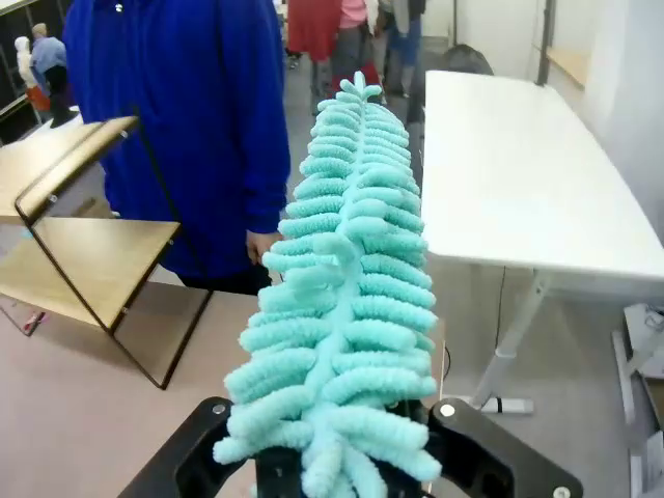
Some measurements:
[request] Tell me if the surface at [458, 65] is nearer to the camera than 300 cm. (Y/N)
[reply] Y
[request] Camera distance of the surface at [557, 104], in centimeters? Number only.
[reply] 116.4
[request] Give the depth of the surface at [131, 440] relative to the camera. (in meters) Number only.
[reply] 0.446
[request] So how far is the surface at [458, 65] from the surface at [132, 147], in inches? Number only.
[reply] 77.1
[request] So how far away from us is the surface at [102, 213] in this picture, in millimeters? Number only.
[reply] 2322
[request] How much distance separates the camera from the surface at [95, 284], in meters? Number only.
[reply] 0.450
